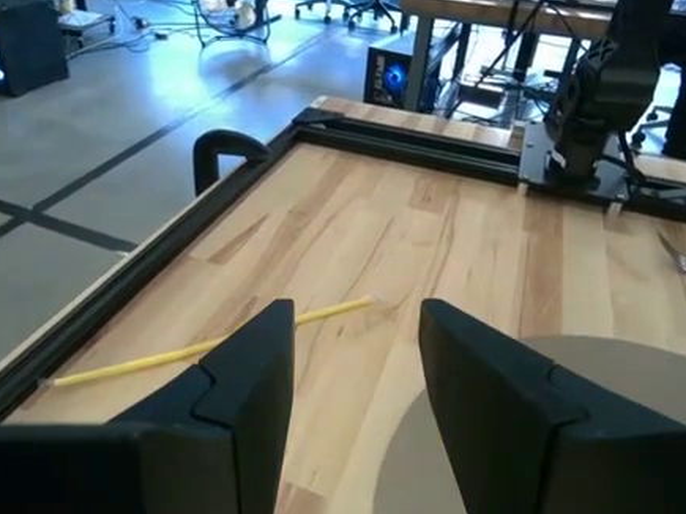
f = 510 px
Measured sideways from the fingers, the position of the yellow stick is 5.3 inches to the left.
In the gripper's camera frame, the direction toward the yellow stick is down.
